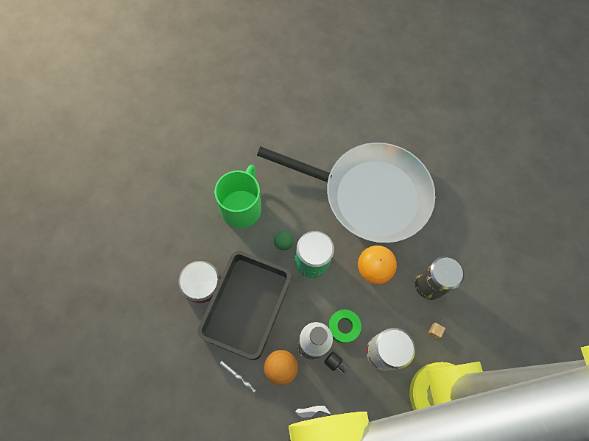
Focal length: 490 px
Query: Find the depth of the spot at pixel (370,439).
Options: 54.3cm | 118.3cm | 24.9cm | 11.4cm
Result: 54.3cm
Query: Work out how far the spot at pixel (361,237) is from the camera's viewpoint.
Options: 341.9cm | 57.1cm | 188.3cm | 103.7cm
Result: 103.7cm
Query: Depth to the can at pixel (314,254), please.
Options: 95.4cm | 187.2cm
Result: 95.4cm
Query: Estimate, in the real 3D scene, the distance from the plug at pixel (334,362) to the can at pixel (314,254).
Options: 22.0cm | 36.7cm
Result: 22.0cm
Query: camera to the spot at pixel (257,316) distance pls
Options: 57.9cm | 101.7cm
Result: 101.7cm
